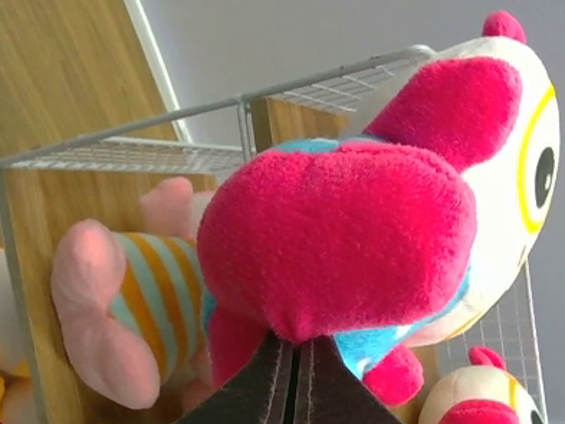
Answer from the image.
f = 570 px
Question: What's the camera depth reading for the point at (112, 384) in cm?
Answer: 28.8 centimetres

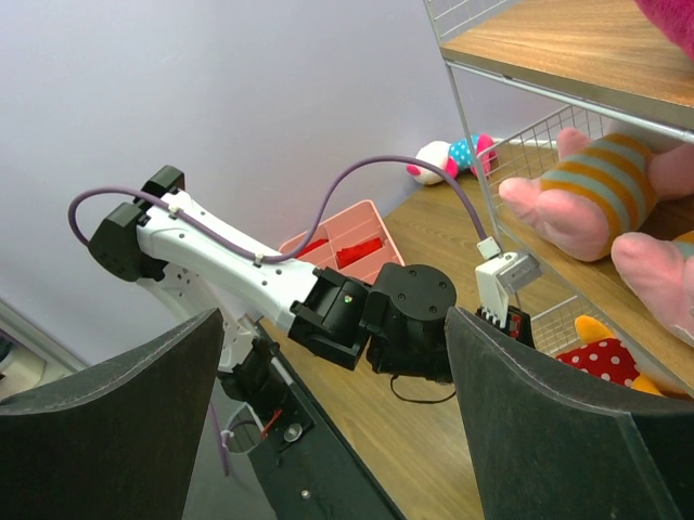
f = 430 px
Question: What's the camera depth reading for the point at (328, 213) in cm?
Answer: 98.7 centimetres

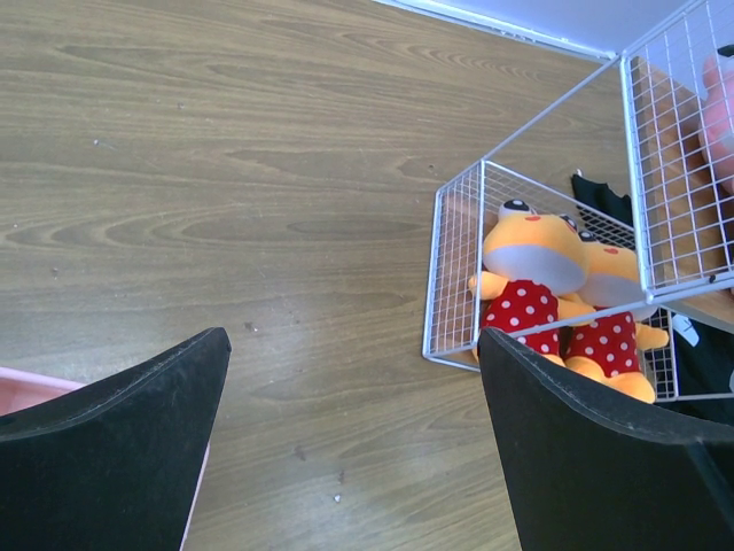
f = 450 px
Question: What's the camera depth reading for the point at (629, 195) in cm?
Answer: 69.4 centimetres

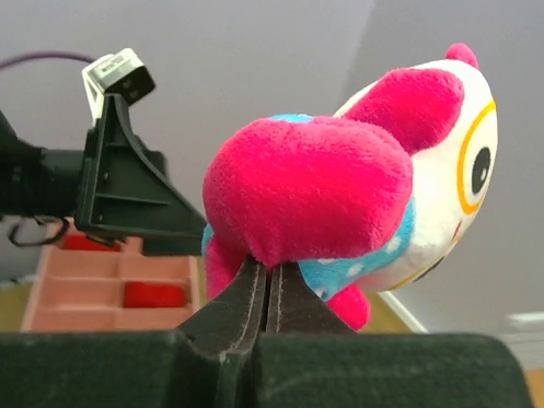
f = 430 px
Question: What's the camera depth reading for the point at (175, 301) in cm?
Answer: 70.4 centimetres

